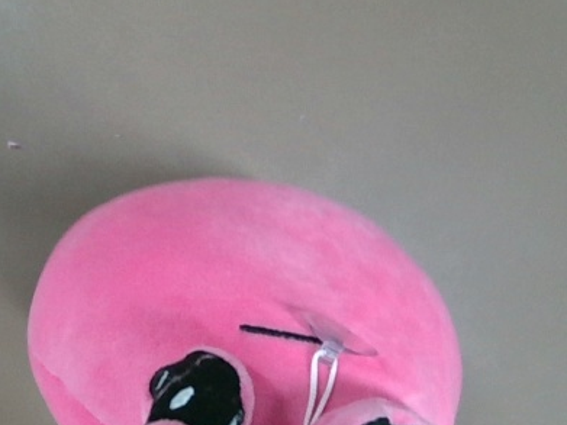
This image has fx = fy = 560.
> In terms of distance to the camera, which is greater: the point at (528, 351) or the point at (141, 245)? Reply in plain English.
The point at (528, 351).
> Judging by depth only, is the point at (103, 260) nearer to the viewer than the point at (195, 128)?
yes
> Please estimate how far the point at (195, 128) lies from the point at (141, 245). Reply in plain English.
Looks like 4.4 inches.
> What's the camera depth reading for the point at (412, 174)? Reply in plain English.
15.0 inches.
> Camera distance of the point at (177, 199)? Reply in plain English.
Looks like 12.2 inches.
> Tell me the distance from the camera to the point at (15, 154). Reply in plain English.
It's about 13.6 inches away.
